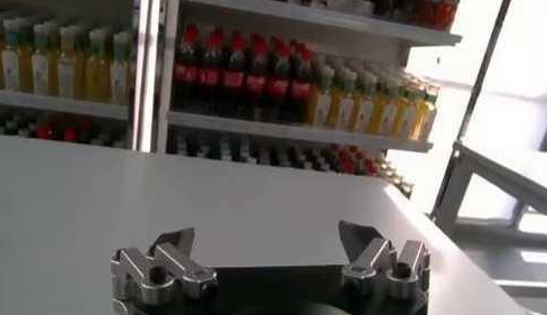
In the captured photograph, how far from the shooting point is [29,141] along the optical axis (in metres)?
0.551

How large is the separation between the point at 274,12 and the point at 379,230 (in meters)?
0.781

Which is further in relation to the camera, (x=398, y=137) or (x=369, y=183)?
(x=398, y=137)

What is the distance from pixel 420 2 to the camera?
45.67 inches

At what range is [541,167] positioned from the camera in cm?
99.5

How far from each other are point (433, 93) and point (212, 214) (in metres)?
1.023

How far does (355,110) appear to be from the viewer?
47.44 inches

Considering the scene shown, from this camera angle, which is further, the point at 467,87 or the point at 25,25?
the point at 467,87

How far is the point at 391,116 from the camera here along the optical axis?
1.227m

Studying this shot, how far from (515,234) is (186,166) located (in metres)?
2.431

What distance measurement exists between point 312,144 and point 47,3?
42.21 inches

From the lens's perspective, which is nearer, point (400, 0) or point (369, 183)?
point (369, 183)

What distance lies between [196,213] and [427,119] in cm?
102.8

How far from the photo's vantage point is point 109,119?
4.151 feet

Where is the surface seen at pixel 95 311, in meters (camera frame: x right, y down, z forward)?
(-0.140, 0.121, 0.285)

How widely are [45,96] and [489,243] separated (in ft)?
7.783

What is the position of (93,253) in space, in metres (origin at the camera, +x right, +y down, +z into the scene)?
(-0.172, 0.092, 0.344)

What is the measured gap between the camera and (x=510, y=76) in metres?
1.971

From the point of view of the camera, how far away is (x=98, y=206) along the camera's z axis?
0.421 m

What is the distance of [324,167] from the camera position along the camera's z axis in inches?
51.01

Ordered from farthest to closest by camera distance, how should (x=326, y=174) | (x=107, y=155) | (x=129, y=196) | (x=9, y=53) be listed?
(x=9, y=53), (x=326, y=174), (x=107, y=155), (x=129, y=196)

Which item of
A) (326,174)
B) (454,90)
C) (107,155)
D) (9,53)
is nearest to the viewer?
(107,155)

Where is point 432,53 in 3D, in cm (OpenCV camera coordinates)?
(61.5, -40.5, 145.5)
